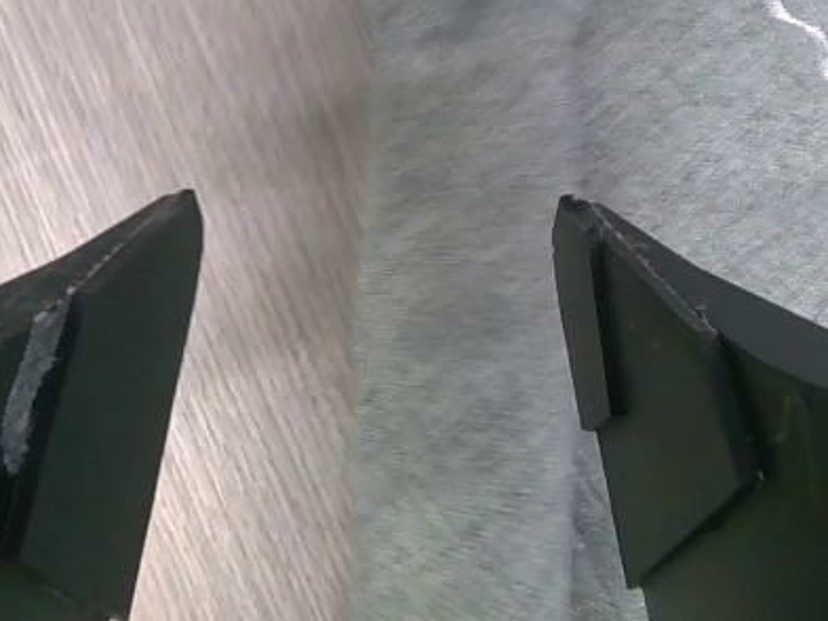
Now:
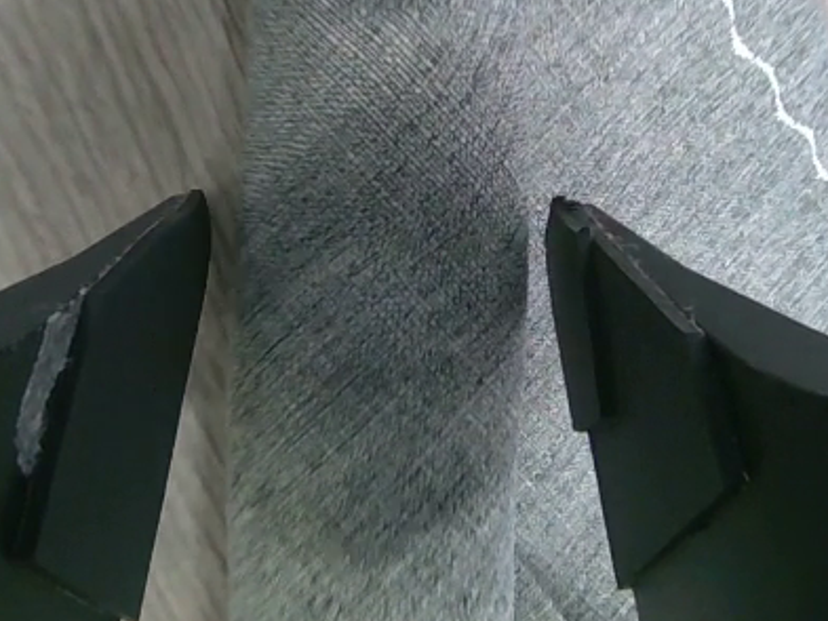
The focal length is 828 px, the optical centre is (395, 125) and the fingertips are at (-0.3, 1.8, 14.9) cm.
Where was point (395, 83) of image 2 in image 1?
[462, 90]
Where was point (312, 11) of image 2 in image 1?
[407, 42]
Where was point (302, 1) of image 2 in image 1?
[400, 34]
